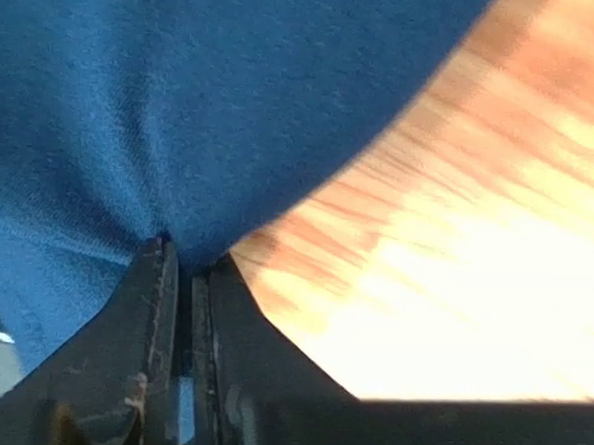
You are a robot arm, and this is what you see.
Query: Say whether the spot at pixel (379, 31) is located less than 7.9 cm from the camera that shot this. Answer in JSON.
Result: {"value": false}
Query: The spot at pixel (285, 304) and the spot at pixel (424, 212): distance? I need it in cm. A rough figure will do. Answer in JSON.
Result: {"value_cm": 4}
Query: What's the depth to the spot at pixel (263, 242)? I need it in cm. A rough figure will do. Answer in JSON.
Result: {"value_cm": 19}
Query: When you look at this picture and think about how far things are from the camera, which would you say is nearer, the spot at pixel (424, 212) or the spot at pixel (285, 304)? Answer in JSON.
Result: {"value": "spot at pixel (424, 212)"}
